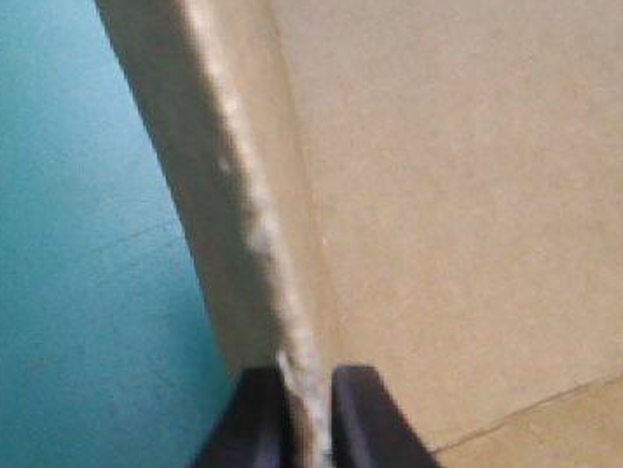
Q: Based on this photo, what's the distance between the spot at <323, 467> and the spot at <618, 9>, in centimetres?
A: 13 cm
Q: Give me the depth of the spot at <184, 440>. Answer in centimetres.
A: Somewhere near 33 cm.
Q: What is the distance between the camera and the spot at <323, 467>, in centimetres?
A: Roughly 10 cm from the viewpoint.
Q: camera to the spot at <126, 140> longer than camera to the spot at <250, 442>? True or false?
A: true
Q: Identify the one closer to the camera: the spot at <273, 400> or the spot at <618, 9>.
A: The spot at <273, 400> sits closer.
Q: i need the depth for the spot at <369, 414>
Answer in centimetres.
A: Looks like 10 cm.
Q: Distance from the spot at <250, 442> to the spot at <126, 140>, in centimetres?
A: Just about 29 cm.
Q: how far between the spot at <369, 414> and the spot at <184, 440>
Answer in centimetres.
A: Somewhere around 25 cm.
